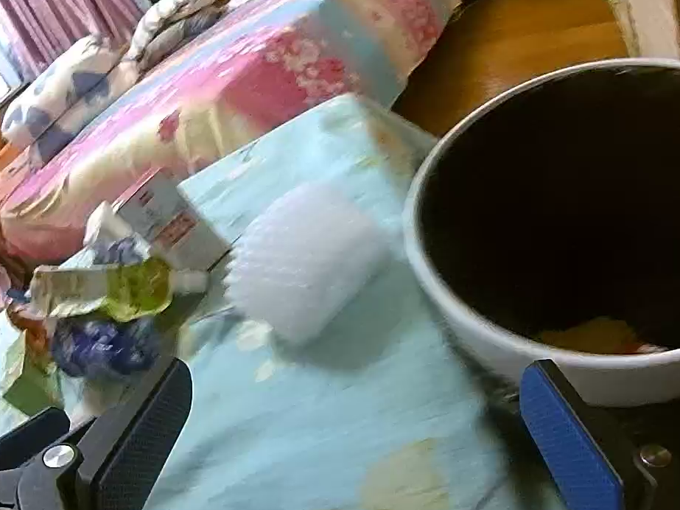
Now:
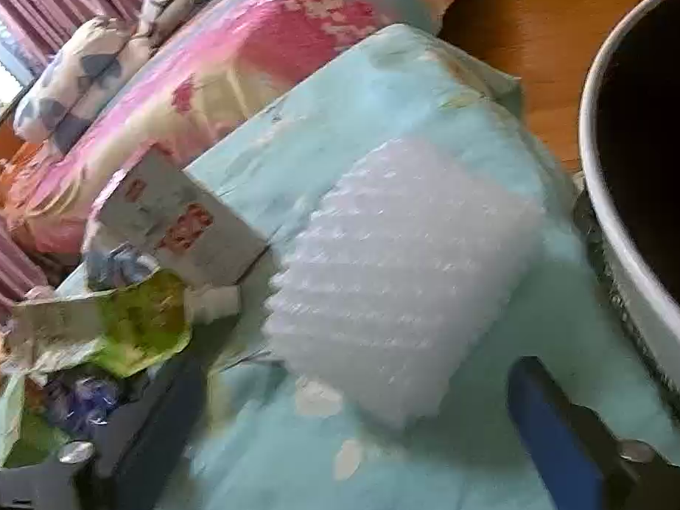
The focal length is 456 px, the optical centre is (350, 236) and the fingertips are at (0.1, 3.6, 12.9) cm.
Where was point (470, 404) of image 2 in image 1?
[337, 337]
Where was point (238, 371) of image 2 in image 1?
[201, 324]
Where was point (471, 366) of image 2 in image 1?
[340, 317]
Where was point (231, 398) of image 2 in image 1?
[194, 342]
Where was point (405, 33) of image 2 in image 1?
[352, 103]
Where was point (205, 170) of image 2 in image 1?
[191, 190]
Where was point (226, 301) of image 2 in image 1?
[198, 282]
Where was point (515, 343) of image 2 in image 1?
[367, 305]
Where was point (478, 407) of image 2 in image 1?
[341, 339]
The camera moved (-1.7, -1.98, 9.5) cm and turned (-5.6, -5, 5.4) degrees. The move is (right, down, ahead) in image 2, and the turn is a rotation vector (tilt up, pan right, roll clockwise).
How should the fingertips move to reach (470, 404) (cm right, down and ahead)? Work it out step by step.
Match in image 1: (337, 337)
Lens distortion: too large to triangulate
Estimated depth ~ 11.3 cm
Right of the camera ~ 3.2 cm
Down from the camera ~ 4.5 cm
Offset = (right, down, depth) - fingertips = (3.2, 4.5, 11.3) - (0.1, 3.6, 12.9) = (3.1, 0.9, -1.6) cm
Would the fingertips close on that exact spot? maybe
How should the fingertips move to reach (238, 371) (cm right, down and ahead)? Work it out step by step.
Match in image 1: (201, 324)
Lens distortion: small
Corrected for the turn = (201, 324) rotated by (5.6, 5, -5.4) degrees = (252, 288)
Parallax in y = 288 - 371 = -83 px
Pixels from centre = 288 - 236 = 52 px
Depth = (focal length * move down - pixels from centre * move ahead) / parallax = (456 * (-1.98) - 52 * 9.5) / (-83) = (-902.88 - 494) / (-83) = -1396.88 / (-83) = 16.8 cm
Right of the camera ~ -4.4 cm
Down from the camera ~ 5.3 cm
Offset = (right, down, depth) - fingertips = (-4.4, 5.3, 16.8) - (0.1, 3.6, 12.9) = (-4.5, 1.7, 3.9) cm
Would the fingertips close on that exact spot? no
